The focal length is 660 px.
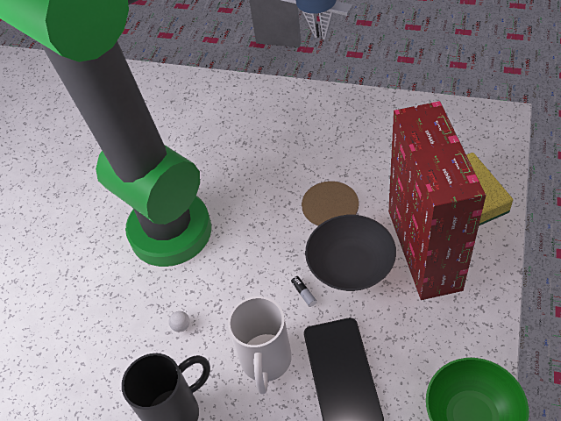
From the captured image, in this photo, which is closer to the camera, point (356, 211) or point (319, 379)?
point (319, 379)

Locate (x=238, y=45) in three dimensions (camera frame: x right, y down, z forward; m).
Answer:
(-0.157, -0.626, 2.512)

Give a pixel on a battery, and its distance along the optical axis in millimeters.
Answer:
(303, 291), 958 millimeters

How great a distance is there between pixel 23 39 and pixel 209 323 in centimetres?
210.3

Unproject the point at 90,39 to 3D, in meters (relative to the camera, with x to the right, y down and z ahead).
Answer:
(-0.196, -0.176, 0.689)

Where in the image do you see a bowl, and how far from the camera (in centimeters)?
(351, 253), 100.2 centimeters

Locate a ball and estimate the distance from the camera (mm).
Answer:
(179,321), 934 mm

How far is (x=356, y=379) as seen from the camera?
0.88 m

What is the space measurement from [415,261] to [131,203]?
0.41 m

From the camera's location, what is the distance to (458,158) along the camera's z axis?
2.651 feet

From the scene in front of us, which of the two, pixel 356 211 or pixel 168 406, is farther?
pixel 356 211

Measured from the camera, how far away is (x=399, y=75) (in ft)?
7.63

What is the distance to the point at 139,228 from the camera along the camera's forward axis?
1032 millimetres

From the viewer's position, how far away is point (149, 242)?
1.01 metres

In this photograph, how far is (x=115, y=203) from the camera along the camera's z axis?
1.11m

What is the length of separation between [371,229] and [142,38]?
1863mm

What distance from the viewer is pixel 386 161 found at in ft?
3.64

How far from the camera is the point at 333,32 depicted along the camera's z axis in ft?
8.21

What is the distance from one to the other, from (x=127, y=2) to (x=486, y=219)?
61.4cm

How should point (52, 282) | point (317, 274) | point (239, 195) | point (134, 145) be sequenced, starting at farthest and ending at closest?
1. point (239, 195)
2. point (52, 282)
3. point (317, 274)
4. point (134, 145)

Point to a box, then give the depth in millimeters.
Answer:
[433,199], 774 millimeters
